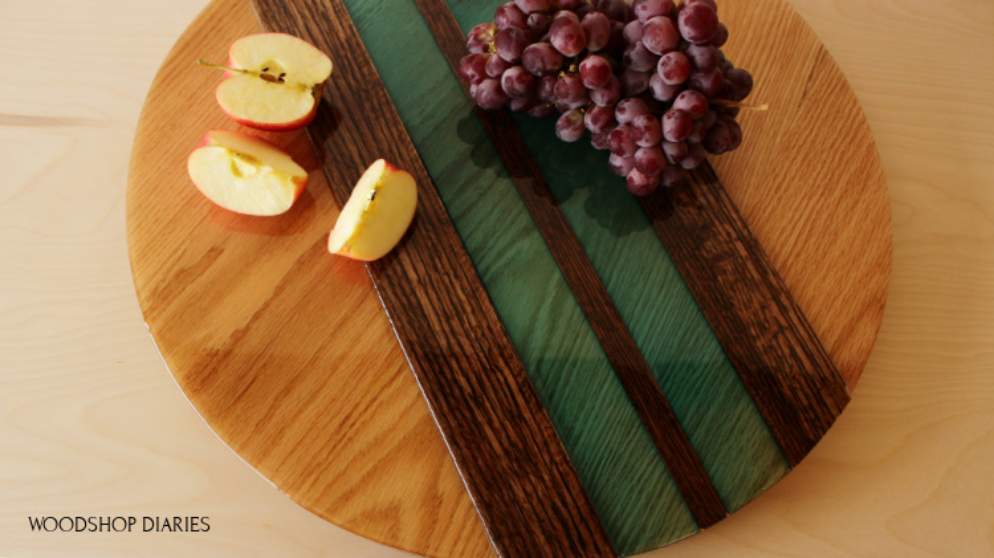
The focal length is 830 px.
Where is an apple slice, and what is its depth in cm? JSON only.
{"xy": [245, 174], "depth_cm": 49.0}
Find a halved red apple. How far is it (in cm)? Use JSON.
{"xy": [273, 81], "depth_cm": 50.9}
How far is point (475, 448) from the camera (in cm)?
45.7
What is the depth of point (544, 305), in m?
0.489
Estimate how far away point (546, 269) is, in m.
0.497
